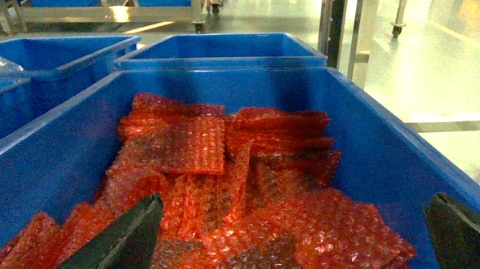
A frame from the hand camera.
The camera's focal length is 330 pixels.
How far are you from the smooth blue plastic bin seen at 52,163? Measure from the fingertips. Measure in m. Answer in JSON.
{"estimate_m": 0.297}
